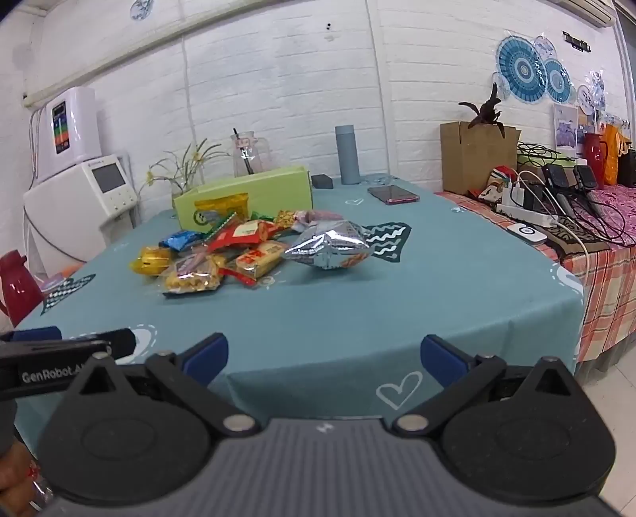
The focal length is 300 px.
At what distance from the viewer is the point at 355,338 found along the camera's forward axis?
241 mm

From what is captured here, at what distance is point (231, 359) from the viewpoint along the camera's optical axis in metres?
0.23

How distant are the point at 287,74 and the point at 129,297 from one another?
0.85 metres

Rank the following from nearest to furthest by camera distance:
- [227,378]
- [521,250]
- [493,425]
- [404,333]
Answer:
[493,425]
[227,378]
[404,333]
[521,250]

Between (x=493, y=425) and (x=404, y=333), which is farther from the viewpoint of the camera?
(x=404, y=333)

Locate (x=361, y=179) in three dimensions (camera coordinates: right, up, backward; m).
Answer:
(0.105, 0.271, -0.911)

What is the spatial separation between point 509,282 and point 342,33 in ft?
3.18

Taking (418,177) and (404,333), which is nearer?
(404,333)

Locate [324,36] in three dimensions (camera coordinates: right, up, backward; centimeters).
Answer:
(-1.3, 77.6, -78.8)

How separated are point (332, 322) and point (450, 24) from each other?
3.869ft

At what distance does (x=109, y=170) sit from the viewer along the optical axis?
2.579 feet

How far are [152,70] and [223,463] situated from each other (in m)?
1.20

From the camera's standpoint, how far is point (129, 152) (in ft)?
2.86

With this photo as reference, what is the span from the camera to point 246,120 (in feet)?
2.92

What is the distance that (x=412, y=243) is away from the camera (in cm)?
39.8

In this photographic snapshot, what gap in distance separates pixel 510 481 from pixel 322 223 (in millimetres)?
321

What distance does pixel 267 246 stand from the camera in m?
0.39

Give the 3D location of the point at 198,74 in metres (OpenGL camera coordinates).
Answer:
(-0.449, 0.659, -0.799)

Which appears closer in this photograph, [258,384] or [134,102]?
[258,384]

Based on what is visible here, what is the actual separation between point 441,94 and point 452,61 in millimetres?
156

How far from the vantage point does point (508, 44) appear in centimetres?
79.2

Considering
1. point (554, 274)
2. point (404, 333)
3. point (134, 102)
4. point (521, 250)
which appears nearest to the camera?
point (404, 333)

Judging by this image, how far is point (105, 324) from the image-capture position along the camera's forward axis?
0.30 meters
